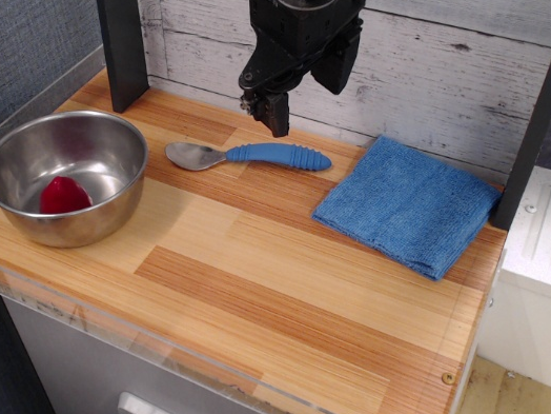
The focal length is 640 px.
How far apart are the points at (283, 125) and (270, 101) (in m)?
0.04
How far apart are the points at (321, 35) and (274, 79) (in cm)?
4.1
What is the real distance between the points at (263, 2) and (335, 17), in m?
0.05
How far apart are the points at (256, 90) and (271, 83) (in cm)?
1.1
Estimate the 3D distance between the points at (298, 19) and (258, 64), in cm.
4.2
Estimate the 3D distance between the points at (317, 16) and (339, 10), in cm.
4.7
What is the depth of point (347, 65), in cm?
43.2
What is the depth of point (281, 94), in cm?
39.9
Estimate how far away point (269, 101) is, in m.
0.40
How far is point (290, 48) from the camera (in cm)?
38.8
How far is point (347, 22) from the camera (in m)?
0.40
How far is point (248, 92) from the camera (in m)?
0.39
